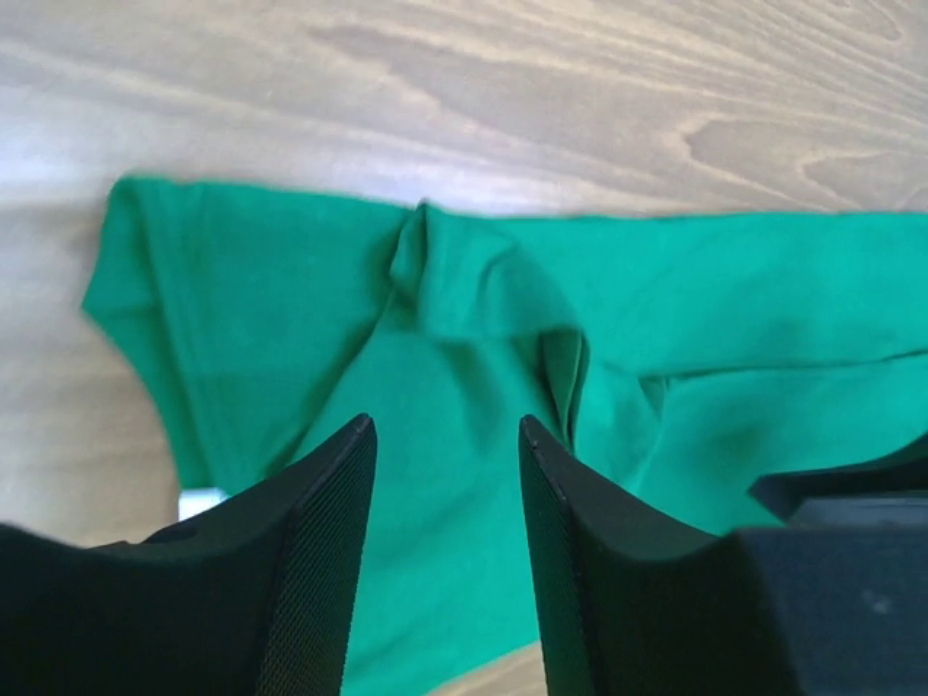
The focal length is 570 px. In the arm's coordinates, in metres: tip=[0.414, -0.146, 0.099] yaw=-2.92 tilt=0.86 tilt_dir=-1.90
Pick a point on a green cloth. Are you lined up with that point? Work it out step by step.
Green cloth: at (701, 354)
Where the gripper would land if it went straight down: (349, 378)
Error right in the picture ≈ 0.202 m
Error up in the picture ≈ -0.011 m, ignoring height (the point only appears above the landing spot because of the viewpoint)
Picture right, in the arm's axes = (cos(yaw), sin(yaw)) = (cos(-2.92), sin(-2.92)) = (-0.976, -0.220)
Picture up, in the arm's axes = (-sin(yaw), cos(yaw)) = (0.220, -0.976)
Move = error right * picture right + error up * picture up = 0.202 * (-0.976, -0.220) + (-0.011) * (0.220, -0.976) = (-0.200, -0.034) m
Target = tip + move = (0.414, -0.146) + (-0.200, -0.034) = (0.214, -0.180) m
Distance to move = sqrt((-0.200)^2 + (-0.034)^2) = 0.203 m
Lined up (within 0.02 m)? 0.203 >= 0.02, so no
